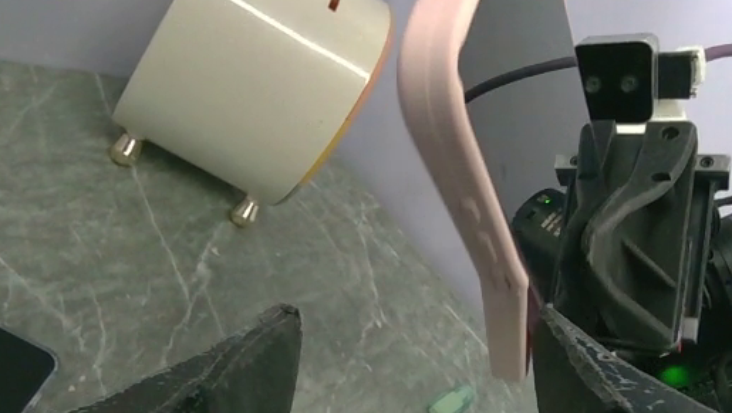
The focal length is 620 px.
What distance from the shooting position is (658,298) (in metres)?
0.231

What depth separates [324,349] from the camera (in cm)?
59.4

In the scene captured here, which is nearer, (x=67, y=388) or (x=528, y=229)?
(x=528, y=229)

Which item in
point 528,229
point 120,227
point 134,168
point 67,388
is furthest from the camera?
point 134,168

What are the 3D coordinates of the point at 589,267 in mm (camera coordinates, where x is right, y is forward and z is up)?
(70, 186, -19)

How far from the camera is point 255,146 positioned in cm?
57.8

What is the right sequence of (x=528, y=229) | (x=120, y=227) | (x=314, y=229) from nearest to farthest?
(x=528, y=229) → (x=120, y=227) → (x=314, y=229)

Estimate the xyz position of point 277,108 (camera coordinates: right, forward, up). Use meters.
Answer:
(-0.075, 0.554, 0.085)

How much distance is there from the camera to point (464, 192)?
0.450ft

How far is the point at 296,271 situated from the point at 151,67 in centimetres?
24.4

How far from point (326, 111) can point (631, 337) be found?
38.7 centimetres

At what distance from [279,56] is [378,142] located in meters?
0.439

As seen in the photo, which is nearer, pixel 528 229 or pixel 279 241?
pixel 528 229

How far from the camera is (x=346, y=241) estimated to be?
2.512 feet

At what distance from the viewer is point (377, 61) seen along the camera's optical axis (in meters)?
0.567

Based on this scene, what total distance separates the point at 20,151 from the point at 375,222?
0.434 meters

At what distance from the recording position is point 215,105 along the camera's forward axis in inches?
21.86

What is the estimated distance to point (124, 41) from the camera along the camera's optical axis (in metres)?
0.701

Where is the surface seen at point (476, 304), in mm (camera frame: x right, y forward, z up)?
(161, 871, -142)

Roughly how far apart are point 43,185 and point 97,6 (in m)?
0.212

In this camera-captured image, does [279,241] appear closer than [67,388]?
No

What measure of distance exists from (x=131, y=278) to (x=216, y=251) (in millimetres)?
103

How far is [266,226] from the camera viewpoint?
0.690m
